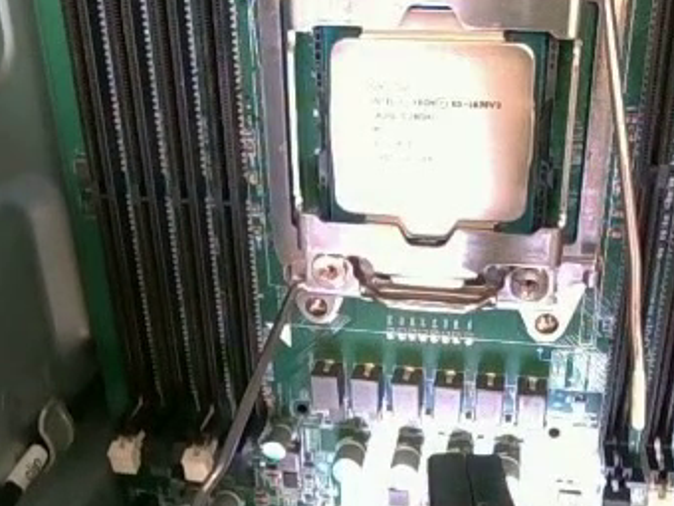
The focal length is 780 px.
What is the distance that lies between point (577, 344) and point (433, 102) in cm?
7.0

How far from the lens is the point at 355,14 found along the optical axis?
0.524ft

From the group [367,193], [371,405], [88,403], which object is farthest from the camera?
[88,403]

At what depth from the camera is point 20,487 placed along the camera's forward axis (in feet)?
0.644

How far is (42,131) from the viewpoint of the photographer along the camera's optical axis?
0.194 m

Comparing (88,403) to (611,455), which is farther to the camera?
(88,403)

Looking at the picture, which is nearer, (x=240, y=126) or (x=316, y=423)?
(x=240, y=126)

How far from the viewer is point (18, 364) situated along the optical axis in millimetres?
196

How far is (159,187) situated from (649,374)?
4.94 inches

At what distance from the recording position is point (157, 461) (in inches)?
8.40

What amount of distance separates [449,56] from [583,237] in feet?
0.167

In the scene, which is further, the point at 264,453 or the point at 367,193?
the point at 264,453

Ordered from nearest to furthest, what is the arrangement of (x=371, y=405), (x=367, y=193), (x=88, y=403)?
(x=367, y=193) → (x=371, y=405) → (x=88, y=403)

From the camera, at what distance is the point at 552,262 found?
17.1 cm

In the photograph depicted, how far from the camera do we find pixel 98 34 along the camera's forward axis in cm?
18.0

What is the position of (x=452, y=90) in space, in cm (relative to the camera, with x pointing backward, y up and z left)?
(-16.1, 3.4, -2.4)

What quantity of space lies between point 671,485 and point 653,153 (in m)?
0.080

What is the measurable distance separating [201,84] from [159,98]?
0.011 metres

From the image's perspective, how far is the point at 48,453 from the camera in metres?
0.206

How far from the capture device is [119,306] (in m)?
0.209

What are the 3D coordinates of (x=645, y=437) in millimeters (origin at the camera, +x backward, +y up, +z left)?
(-186, -46, -76)

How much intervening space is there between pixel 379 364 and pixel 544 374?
0.042 metres

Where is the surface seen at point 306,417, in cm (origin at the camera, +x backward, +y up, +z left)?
(-21.3, -4.5, 0.8)
